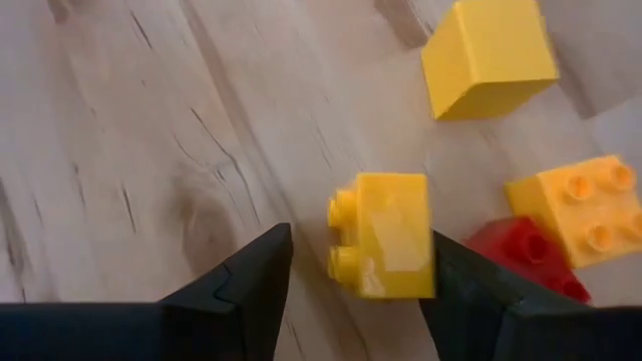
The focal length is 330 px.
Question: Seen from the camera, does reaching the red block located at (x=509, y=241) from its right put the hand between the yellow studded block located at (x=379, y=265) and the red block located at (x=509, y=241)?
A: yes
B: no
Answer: B

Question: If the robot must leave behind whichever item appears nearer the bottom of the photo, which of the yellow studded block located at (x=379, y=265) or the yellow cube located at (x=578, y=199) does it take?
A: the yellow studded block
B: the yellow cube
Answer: B

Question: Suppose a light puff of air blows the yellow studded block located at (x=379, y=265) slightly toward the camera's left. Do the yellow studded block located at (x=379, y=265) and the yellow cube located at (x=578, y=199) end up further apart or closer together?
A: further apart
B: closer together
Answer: A

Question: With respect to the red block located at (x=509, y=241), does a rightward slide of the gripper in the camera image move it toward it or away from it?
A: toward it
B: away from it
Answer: A

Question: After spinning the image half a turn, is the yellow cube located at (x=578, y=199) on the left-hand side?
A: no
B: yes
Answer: B

